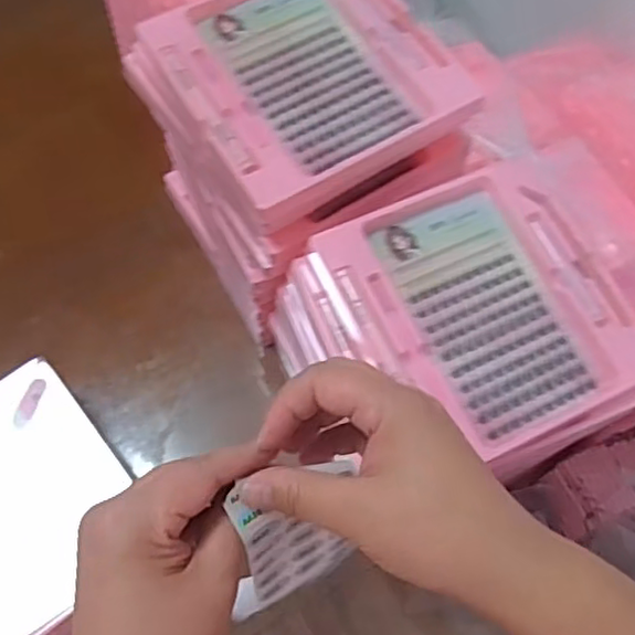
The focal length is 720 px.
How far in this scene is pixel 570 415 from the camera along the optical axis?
497 millimetres

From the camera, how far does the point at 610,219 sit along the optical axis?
91.7cm

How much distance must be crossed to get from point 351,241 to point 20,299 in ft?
1.26

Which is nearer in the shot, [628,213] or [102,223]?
[102,223]

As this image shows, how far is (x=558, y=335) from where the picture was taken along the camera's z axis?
1.687 ft

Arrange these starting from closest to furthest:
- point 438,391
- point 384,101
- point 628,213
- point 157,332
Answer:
point 438,391 → point 384,101 → point 157,332 → point 628,213

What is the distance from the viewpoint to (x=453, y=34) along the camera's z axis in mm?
1467

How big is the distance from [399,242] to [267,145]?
0.389 ft

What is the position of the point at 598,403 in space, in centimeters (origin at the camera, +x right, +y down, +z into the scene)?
(19.5, 6.0, 50.1)

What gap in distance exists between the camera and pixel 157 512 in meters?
0.30

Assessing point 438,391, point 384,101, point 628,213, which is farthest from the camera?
point 628,213

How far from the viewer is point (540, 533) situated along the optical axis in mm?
303

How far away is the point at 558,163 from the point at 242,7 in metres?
0.56

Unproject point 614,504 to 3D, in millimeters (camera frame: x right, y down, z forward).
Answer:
(550, 345, 1327)

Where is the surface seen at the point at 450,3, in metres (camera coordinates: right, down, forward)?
(0.269, -0.636, 1.467)

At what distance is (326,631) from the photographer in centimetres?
138.7

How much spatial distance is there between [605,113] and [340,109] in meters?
0.62

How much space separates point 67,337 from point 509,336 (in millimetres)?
430

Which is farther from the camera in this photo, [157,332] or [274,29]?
[157,332]

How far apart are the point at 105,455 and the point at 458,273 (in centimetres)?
31.7

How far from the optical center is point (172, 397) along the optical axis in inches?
26.42

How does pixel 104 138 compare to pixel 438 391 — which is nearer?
pixel 438 391

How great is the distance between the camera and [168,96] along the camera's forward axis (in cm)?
53.1
